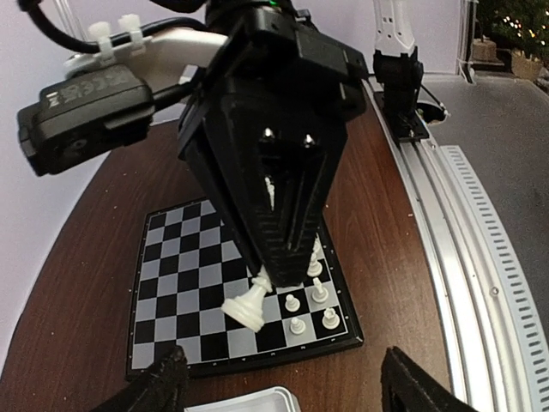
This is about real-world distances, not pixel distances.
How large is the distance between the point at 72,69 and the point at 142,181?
53.8 cm

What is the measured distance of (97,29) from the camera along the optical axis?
8.0cm

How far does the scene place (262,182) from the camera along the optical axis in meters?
0.112

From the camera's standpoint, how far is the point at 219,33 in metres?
0.128

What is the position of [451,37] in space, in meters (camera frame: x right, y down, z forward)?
(0.435, -0.454, 0.559)

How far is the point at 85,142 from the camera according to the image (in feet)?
0.293

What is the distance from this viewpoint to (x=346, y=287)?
1.016 feet

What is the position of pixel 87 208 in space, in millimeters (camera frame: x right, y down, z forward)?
(-438, -14, 552)

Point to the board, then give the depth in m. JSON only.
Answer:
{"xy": [180, 283], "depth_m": 0.354}

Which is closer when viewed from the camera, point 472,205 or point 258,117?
point 258,117

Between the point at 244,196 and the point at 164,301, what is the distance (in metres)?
0.291

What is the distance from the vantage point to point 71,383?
28.8 centimetres

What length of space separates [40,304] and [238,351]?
0.424m

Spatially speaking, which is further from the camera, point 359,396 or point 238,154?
point 359,396

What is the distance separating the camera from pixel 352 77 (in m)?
0.116

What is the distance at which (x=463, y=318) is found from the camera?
0.262 meters

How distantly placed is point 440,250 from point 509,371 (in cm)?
17.3

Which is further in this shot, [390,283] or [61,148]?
[390,283]
